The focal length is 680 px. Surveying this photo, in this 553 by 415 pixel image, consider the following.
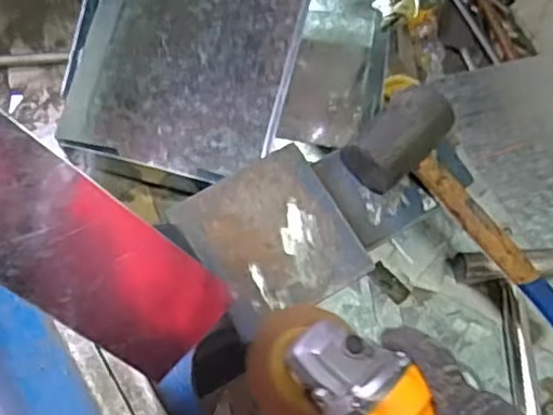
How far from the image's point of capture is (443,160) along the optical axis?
721mm

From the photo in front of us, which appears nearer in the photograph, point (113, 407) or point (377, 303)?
point (113, 407)

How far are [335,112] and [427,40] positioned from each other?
56.7cm

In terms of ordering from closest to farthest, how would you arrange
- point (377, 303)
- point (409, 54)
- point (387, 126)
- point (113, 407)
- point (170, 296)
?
point (113, 407)
point (387, 126)
point (170, 296)
point (377, 303)
point (409, 54)

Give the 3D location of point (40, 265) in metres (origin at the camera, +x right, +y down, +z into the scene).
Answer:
(-0.167, 0.041, 0.457)

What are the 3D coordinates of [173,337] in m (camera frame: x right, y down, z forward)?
(-0.114, 0.144, 0.729)

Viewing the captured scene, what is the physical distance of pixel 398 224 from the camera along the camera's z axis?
70.9 cm

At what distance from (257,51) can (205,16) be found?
3.09 inches

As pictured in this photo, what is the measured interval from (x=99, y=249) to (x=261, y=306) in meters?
0.197

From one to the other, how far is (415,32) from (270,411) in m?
1.178

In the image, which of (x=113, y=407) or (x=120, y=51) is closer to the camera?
(x=113, y=407)

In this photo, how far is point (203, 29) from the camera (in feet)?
2.751

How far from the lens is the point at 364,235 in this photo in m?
0.698

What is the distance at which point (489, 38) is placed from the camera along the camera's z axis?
1584 mm

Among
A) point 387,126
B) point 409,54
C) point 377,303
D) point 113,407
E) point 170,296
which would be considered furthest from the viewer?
point 409,54

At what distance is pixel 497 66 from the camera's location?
61.95 inches

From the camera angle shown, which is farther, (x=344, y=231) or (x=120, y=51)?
(x=120, y=51)

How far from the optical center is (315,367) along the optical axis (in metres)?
0.499

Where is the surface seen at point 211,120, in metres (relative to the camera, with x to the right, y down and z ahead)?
(-0.080, -0.102, 0.807)

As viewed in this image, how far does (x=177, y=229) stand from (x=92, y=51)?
0.949 feet

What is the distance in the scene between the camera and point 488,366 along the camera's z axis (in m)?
0.838

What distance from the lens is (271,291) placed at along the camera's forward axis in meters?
0.648

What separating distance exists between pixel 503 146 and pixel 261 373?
109.6 centimetres
